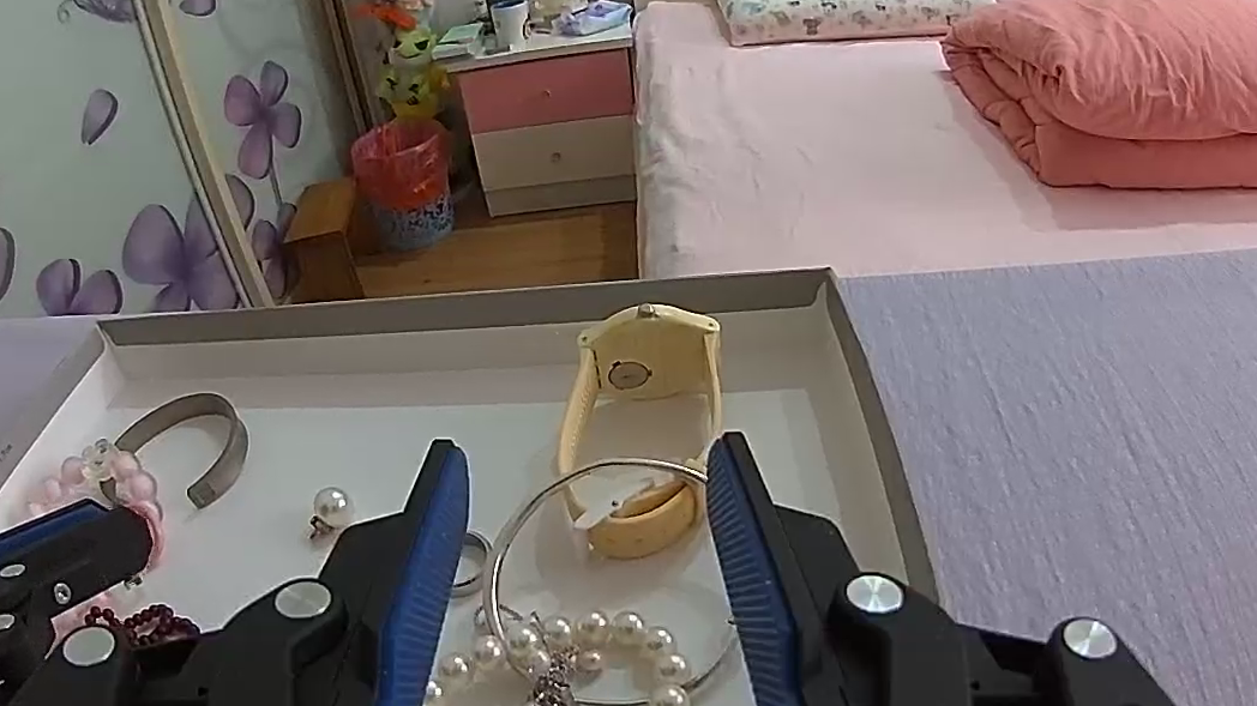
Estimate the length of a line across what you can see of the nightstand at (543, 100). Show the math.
Physical size ≈ 46.4 cm
Opposite edges: (536, 35), (557, 207)
Apparent size = sqrt((557 - 536)^2 + (207 - 35)^2) = 173 px
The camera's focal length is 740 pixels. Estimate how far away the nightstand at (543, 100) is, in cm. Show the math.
Distance from the camera = focal length * physical size / apparent size = 740 * 46.4 / 173 = 198.5 cm
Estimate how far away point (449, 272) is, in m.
1.820
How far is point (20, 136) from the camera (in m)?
0.918
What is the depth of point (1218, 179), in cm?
81.6
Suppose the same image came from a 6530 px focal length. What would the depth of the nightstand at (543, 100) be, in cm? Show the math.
Distance from the camera = focal length * physical size / apparent size = 6530 * 46.4 / 173 = 1751.4 cm
